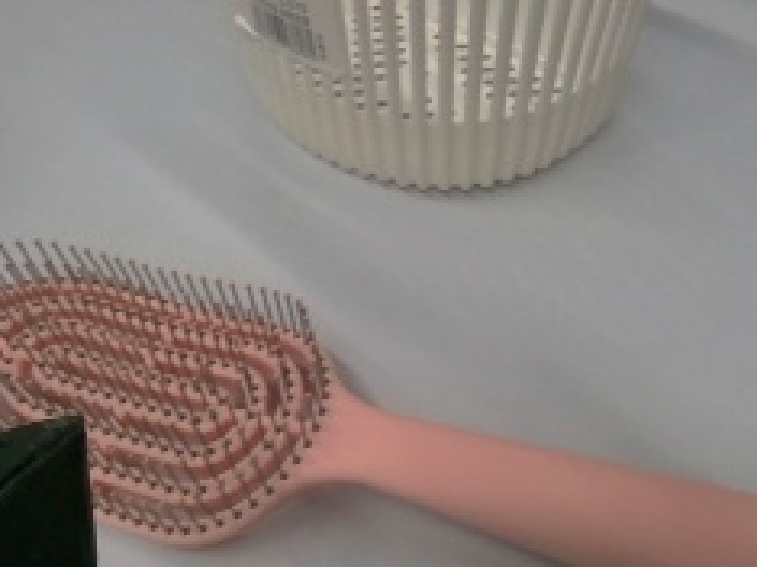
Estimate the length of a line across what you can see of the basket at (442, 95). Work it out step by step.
Physical span: about 12.2 cm
Edges: (259, 95), (616, 95)
Span in pixels = 616 - 259 = 357 px
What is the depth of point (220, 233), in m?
0.24
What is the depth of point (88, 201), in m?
0.26
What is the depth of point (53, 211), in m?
0.26
